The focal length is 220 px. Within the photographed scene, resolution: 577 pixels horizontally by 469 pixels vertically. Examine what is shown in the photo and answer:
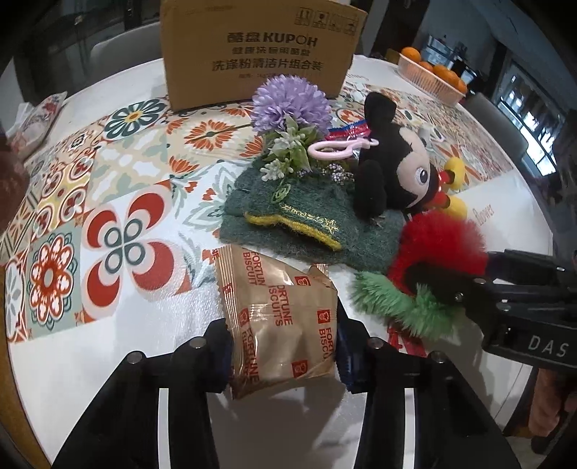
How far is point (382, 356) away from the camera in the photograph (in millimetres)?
69

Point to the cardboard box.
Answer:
[261, 54]

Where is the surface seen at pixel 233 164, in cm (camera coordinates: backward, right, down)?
(-18.0, -4.5, -7.0)

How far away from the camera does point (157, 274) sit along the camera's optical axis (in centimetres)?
12.8

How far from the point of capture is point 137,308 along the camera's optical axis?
0.12m

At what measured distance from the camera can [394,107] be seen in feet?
0.40

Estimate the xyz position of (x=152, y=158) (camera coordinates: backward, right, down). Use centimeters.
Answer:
(-17.3, -12.8, -8.3)

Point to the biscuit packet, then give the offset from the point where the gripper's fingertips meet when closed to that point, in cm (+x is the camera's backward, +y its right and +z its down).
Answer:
[281, 318], offset (5.2, -0.1, -0.8)

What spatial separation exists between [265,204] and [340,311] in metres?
0.07

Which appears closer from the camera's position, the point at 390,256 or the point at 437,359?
the point at 437,359

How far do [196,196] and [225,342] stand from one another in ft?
0.39

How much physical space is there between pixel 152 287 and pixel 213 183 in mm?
93

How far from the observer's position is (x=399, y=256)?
0.12 metres

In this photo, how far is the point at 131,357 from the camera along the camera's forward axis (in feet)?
0.20

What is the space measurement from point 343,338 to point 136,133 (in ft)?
0.91

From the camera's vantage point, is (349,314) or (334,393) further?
(349,314)

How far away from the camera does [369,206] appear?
0.12m

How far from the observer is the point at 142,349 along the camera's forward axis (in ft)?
0.34

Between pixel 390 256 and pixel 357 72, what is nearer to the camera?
pixel 390 256
